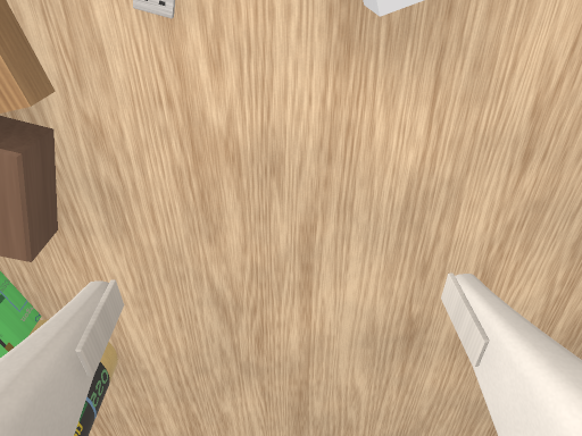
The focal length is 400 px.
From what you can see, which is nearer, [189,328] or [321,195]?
[321,195]

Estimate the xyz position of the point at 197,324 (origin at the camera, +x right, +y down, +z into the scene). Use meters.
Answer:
(-0.059, 0.066, 0.248)

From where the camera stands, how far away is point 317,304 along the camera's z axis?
0.24 m

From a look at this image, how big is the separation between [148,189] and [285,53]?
0.09 m

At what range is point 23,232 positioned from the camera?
6.81 inches

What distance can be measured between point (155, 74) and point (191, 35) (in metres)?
0.02

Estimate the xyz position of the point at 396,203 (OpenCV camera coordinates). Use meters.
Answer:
(0.053, -0.007, 0.200)

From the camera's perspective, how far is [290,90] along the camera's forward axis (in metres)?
0.17

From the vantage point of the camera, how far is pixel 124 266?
22.1cm

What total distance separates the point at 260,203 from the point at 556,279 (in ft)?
0.58

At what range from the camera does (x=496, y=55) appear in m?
0.16

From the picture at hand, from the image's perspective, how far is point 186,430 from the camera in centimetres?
31.9

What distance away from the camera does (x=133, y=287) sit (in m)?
0.23

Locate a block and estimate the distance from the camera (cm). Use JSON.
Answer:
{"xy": [26, 189], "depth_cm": 16.4}

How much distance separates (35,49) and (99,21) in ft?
0.10

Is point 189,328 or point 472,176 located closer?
point 472,176

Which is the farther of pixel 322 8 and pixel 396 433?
pixel 396 433

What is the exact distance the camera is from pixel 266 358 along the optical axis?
26.8 cm
